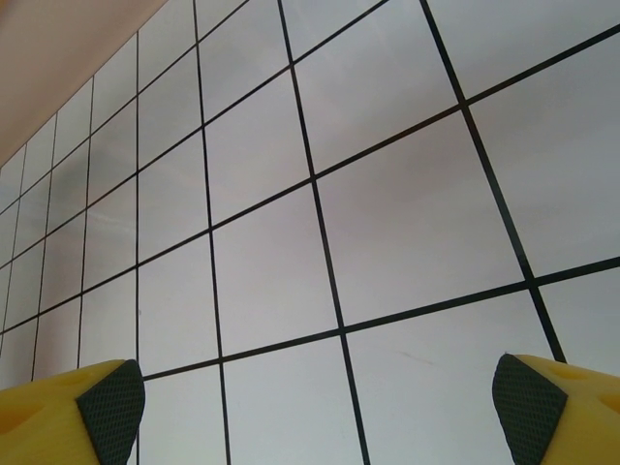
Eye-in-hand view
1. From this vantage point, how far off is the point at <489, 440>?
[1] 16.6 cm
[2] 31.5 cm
1
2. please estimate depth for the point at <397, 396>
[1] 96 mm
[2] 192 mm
2
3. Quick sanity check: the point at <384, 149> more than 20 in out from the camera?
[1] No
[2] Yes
1
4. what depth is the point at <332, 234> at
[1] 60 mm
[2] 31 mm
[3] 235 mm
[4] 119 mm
3
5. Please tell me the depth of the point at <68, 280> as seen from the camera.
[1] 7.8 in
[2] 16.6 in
2
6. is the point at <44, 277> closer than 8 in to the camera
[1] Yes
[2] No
2
